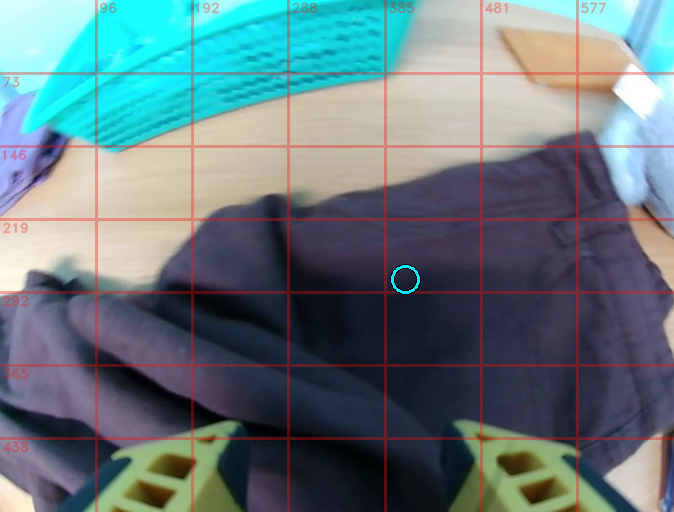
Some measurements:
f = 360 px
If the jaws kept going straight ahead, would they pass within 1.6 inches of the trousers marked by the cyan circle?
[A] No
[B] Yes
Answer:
B
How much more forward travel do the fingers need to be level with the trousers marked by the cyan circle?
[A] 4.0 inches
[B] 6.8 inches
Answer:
A
